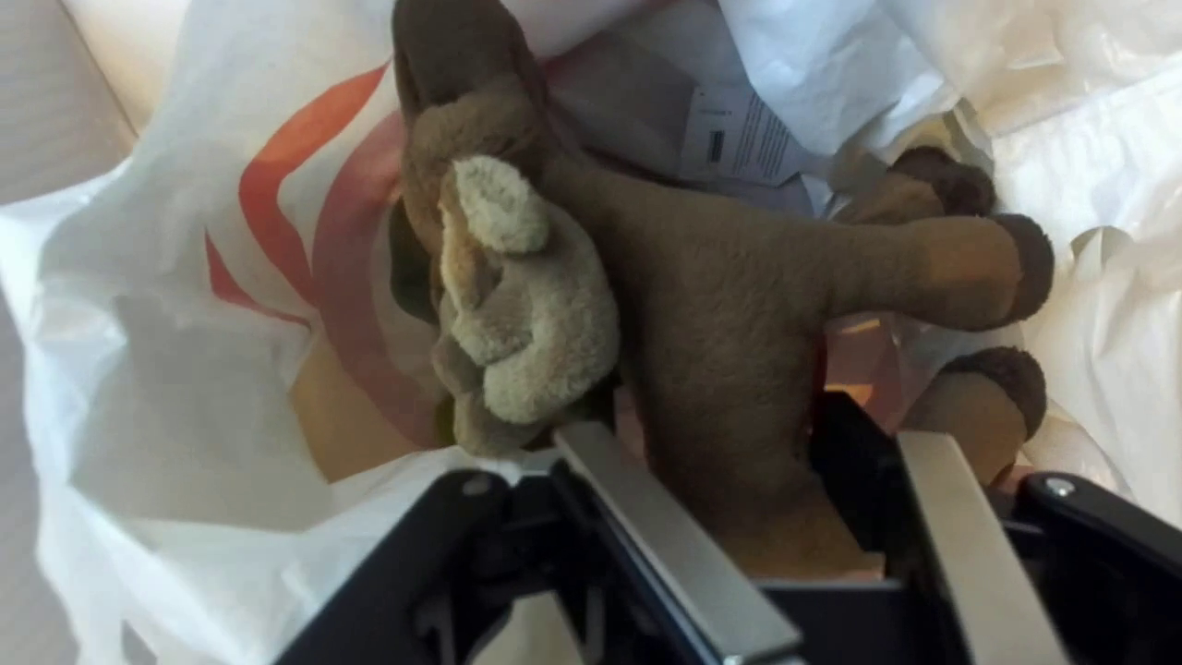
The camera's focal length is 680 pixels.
Edge to edge, the white label spans 4 centimeters.
Looking at the plush toy at x=732, y=275 and the white label, the camera sits closer to the plush toy.
